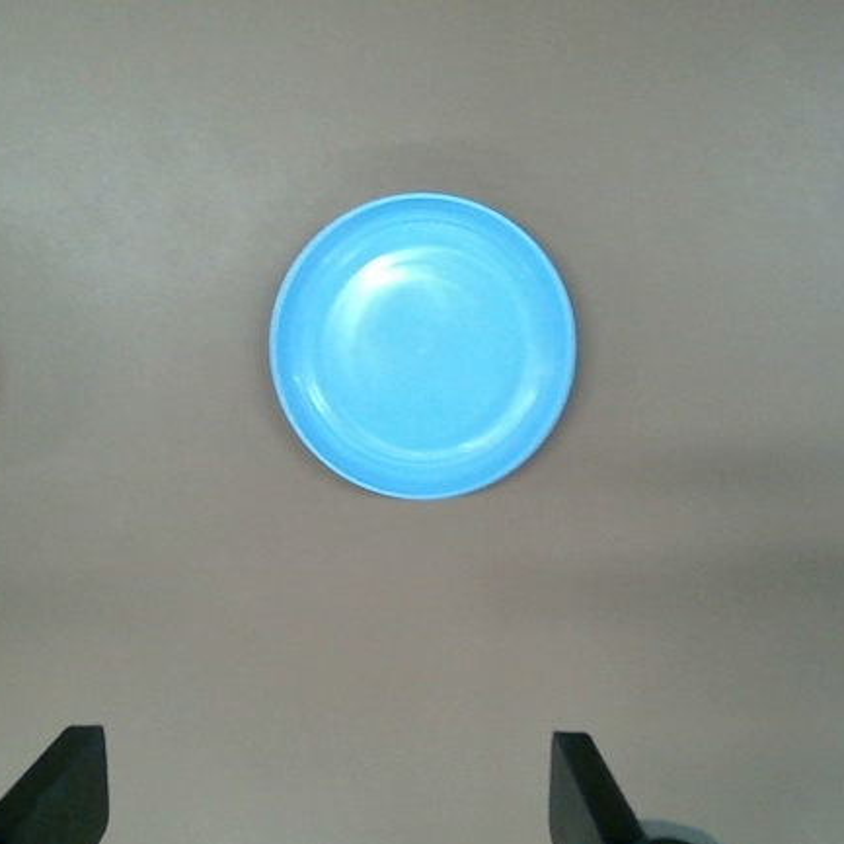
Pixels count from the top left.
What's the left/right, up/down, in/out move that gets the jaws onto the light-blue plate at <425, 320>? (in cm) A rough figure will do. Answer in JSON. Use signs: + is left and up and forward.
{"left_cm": -4, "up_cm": 12, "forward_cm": 36}

